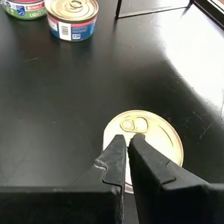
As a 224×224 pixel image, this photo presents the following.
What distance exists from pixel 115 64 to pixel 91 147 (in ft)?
0.489

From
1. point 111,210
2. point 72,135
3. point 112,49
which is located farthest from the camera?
point 112,49

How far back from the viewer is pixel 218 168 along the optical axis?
0.256 meters

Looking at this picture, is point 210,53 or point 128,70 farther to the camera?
point 210,53

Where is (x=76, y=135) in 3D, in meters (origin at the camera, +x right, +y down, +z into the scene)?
(-0.044, 0.029, 0.250)

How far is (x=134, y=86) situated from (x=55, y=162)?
0.525 ft

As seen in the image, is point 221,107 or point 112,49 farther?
point 112,49

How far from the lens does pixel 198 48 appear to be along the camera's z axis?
38.7cm

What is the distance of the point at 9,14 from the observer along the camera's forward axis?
1.146 ft

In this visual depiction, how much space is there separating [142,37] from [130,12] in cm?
8.2

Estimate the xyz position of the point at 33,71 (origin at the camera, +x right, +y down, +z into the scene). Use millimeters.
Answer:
(-115, -59, 294)

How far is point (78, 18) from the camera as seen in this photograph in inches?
12.22

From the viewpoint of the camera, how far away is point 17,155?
22.6cm

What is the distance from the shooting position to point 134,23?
39.8cm

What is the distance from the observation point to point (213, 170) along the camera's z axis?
0.254 m

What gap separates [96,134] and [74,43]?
0.173 metres

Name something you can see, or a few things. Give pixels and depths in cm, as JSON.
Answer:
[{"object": "gold-topped can", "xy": [152, 137], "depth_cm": 21.6}]

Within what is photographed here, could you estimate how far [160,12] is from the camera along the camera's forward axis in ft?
1.437
